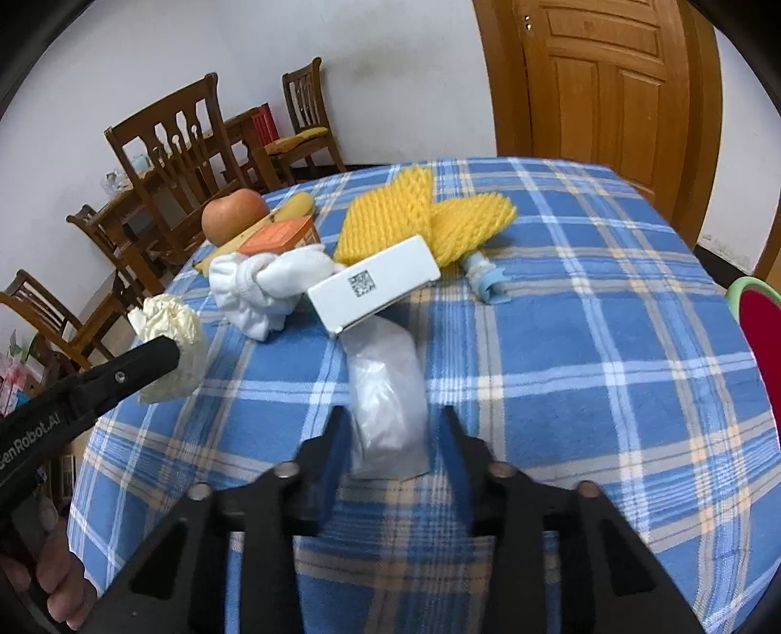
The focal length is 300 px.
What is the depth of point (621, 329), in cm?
13.2
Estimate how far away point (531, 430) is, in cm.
11.5
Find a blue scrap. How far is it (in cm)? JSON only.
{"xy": [486, 281], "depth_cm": 15.4}
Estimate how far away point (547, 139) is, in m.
1.065
